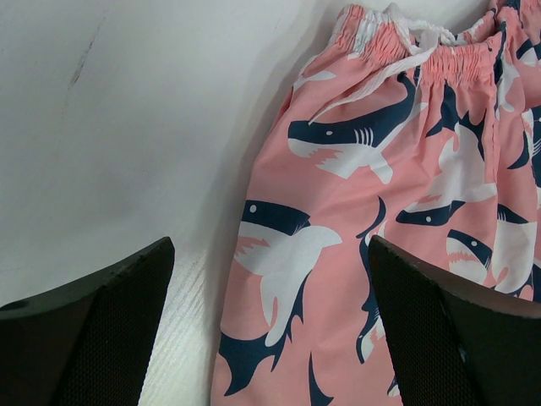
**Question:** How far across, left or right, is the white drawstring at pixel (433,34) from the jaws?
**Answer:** Right 0.105m

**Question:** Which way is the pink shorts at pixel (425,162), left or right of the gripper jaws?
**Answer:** Right

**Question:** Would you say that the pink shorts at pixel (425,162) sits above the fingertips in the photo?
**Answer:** Yes

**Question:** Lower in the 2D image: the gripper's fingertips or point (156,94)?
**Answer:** The gripper's fingertips

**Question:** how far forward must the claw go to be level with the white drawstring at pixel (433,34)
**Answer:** Around 0.141m

